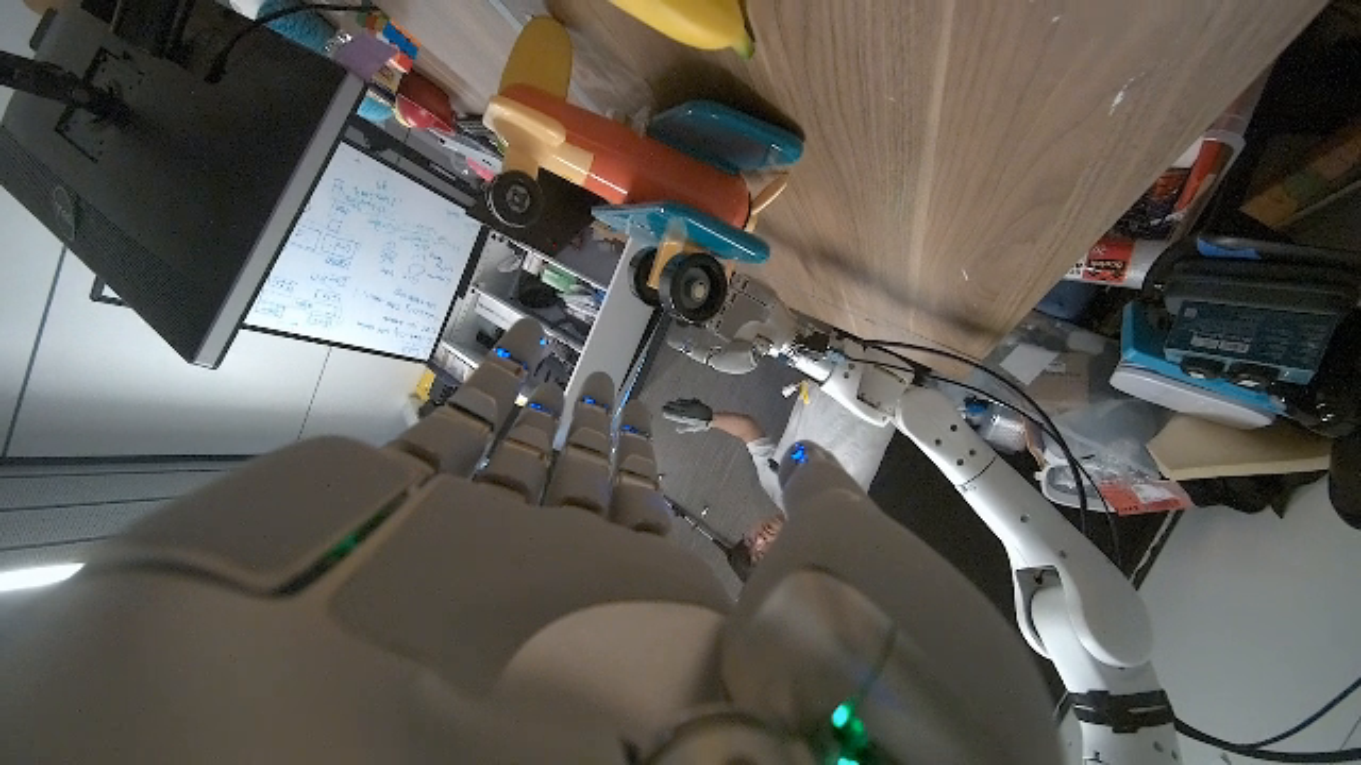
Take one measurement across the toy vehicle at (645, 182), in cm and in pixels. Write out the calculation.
Physical size ≈ 25.0 cm
Opposite edges: (487, 108), (754, 234)
Size in pixels = √((754 − 487)² + (234 − 108)²) = 295 px
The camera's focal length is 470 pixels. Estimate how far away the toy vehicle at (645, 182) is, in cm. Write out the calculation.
Distance = focal length × physical size / size in pixels = 470 × 25.0 / 295 = 39.8 cm
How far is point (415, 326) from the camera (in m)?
2.274
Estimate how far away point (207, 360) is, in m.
0.556
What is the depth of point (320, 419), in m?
2.360
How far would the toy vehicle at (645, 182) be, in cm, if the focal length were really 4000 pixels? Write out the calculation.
Distance = focal length × physical size / size in pixels = 4000 × 25.0 / 295 = 339.0 cm
